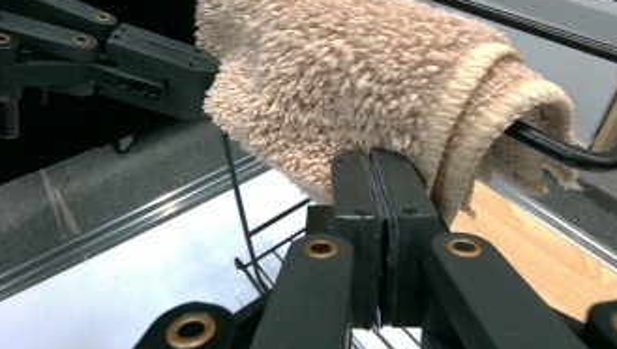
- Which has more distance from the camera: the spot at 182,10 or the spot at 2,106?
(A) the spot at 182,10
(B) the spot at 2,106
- A
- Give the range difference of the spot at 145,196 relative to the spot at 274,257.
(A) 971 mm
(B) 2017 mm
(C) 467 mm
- A
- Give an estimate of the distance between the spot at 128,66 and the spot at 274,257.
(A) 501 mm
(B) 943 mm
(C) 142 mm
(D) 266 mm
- D
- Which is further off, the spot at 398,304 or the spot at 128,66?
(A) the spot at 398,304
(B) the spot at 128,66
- B
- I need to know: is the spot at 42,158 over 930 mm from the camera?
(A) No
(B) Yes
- B
